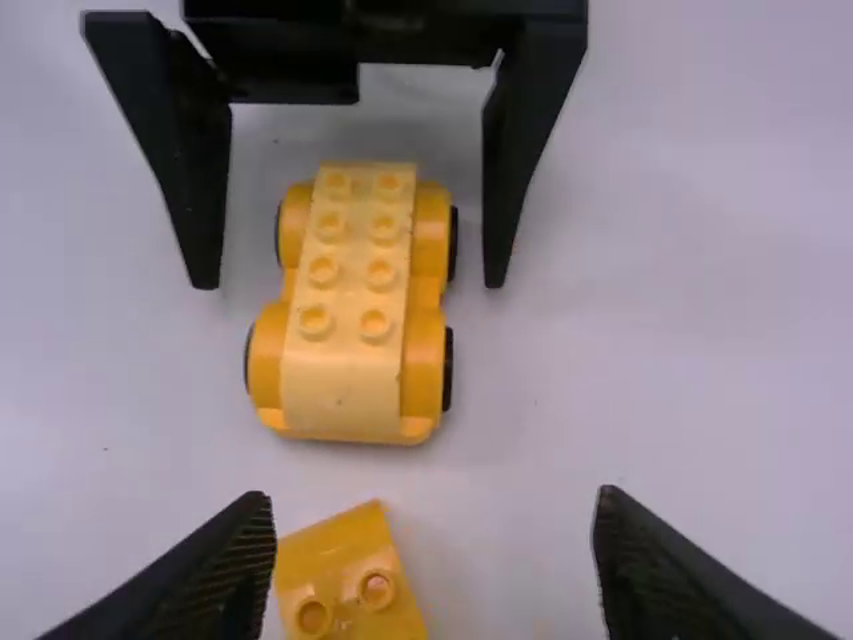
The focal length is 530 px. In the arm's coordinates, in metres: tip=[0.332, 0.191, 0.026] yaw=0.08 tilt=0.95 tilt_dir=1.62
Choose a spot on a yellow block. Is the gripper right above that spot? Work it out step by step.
Yellow block: at (343, 578)
Going straight down, the gripper lands at: (424, 552)
Gap right in the picture ≈ -0.021 m
Gap up in the picture ≈ -0.008 m
Picture right, in the arm's axes = (cos(yaw), sin(yaw)) = (cos(0.08), sin(0.08)) = (0.997, 0.080)
Picture up, in the arm's axes = (-sin(yaw), cos(yaw)) = (-0.080, 0.997)
Move = gap right × picture right + gap up × picture up = -0.021 × (0.997, 0.080) + (-0.008) × (-0.080, 0.997) = (-0.020, -0.010) m
Target = tip + move = (0.332, 0.191) + (-0.020, -0.010) = (0.312, 0.181) m
Distance to move = √((-0.020)² + (-0.010)²) = 0.022 m
Lined up (within 0.02 m)? 0.022 ≥ 0.02, so no
